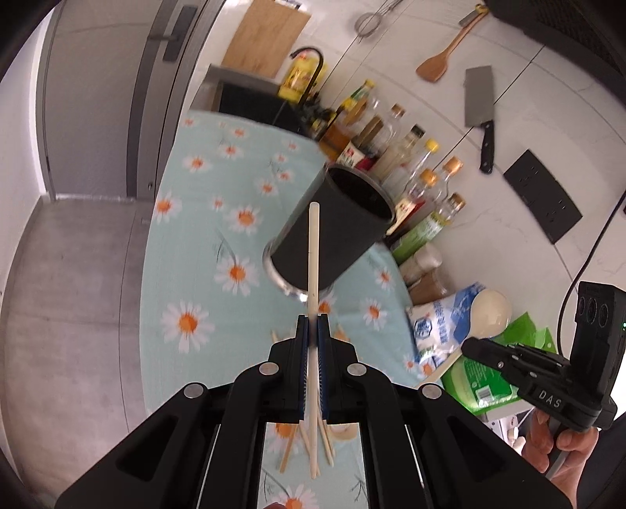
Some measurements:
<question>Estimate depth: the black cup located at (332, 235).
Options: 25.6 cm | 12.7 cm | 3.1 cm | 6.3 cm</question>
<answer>25.6 cm</answer>
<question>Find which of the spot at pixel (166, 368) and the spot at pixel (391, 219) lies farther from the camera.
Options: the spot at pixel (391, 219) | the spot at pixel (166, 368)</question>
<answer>the spot at pixel (391, 219)</answer>
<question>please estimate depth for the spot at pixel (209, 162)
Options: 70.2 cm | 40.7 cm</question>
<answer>40.7 cm</answer>
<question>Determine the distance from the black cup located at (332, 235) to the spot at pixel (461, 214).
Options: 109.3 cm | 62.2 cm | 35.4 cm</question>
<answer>35.4 cm</answer>
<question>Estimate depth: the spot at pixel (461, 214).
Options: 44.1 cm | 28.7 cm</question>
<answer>44.1 cm</answer>
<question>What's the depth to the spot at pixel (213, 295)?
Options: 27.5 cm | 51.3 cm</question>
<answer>27.5 cm</answer>
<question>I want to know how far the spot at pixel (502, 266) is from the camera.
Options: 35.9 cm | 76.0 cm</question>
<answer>35.9 cm</answer>
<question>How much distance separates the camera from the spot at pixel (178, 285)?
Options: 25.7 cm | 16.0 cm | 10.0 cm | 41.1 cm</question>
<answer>25.7 cm</answer>
